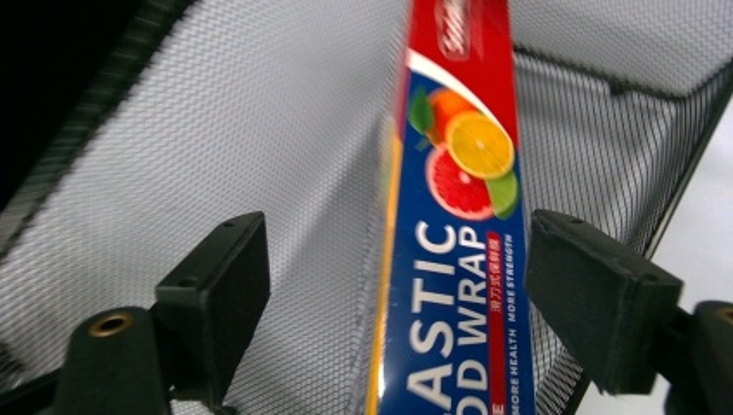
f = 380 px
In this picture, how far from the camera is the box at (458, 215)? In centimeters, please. Roughly 13.8 centimeters.
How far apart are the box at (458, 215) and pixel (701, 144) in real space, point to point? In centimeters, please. Roughly 11.4 centimeters.
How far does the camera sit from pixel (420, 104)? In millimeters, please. Roughly 157 millimeters.
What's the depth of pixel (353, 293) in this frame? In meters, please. Roughly 0.236 meters.
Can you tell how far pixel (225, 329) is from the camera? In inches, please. Roughly 2.9 inches.
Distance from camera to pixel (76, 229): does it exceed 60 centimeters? No.
